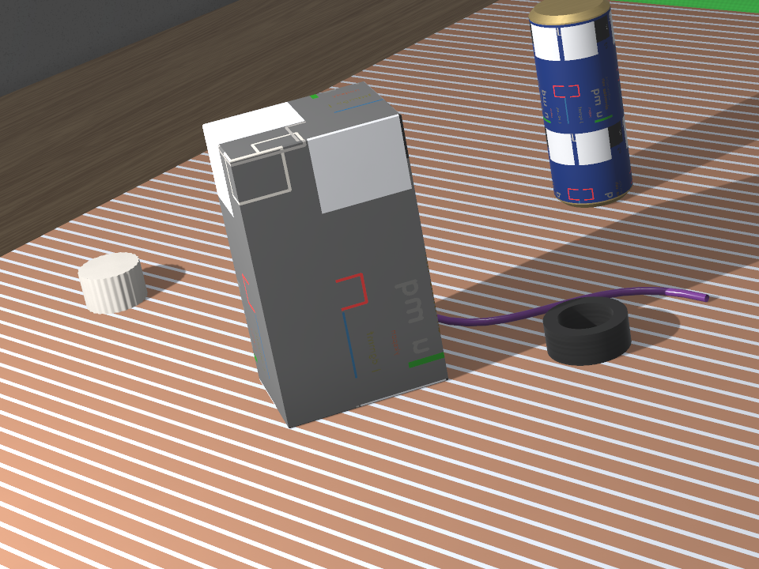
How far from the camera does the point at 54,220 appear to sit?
3690 millimetres

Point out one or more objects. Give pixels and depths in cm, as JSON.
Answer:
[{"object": "can", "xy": [581, 101], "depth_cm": 122.5}, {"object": "cap", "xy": [112, 283], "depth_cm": 123.1}]

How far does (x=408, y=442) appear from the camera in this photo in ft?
3.348

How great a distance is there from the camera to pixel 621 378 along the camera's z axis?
1.044 metres

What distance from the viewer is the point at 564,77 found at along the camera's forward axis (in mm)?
1221

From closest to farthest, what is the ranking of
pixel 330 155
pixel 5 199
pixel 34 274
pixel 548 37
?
1. pixel 330 155
2. pixel 548 37
3. pixel 34 274
4. pixel 5 199

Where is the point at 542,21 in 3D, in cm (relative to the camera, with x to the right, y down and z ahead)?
(10.4, -16.8, 121.2)

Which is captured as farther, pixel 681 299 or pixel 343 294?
pixel 681 299

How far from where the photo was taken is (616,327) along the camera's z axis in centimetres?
106.0

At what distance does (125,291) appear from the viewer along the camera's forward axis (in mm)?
1237

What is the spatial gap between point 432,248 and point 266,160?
271mm

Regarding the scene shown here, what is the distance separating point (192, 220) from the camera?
136.3cm

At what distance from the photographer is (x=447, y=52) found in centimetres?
160.7

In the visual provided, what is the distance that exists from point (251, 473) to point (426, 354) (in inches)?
4.82

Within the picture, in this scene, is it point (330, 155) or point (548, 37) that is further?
point (548, 37)

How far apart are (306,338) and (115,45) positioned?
3.730 m

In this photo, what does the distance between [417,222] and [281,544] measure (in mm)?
197

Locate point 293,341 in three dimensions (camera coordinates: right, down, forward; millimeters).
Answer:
(-47, 31, 1038)
